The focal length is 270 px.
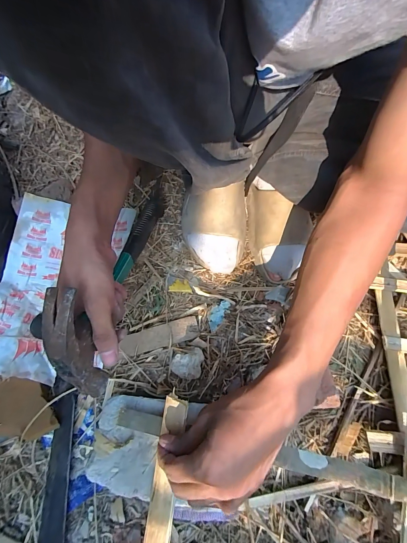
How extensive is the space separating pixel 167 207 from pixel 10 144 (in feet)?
1.285

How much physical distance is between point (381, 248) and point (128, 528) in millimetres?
451

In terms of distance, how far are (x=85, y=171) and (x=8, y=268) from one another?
0.885 feet

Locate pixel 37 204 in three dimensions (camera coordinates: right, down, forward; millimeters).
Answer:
(-297, -119, 478)

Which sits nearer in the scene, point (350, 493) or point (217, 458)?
point (217, 458)

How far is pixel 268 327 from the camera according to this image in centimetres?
42.8

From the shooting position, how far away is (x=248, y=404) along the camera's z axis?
0.810 ft

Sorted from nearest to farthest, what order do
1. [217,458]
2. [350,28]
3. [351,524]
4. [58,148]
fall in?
[350,28]
[217,458]
[351,524]
[58,148]

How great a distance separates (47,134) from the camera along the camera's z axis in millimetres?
578

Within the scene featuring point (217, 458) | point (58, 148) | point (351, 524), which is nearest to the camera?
point (217, 458)

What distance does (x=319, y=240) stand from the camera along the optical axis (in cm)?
28.6

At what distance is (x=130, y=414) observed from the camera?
32.5 centimetres

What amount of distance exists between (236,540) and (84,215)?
0.424 metres

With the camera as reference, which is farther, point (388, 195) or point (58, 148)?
point (58, 148)

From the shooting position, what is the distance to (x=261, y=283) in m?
0.453

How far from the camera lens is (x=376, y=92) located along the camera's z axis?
1.020 ft

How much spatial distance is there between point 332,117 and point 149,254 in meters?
0.340

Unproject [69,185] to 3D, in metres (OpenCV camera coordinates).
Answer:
(-0.259, -0.166, 0.516)

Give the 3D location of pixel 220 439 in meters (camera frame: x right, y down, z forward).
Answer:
(0.014, 0.144, 0.231)

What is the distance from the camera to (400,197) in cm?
25.3

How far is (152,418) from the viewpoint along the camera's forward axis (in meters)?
0.324

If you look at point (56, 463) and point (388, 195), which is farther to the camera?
point (56, 463)

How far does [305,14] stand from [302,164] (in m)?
0.231
